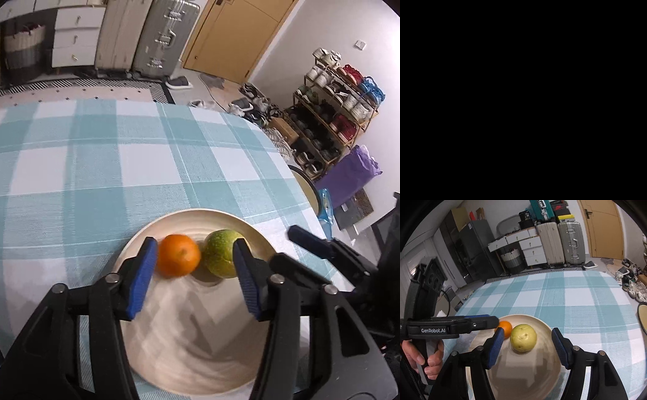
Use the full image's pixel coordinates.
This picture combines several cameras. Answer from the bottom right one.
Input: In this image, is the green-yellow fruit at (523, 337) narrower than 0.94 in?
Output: No.
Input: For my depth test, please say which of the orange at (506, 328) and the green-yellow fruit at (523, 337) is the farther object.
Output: orange
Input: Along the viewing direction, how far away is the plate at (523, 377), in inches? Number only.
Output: 5
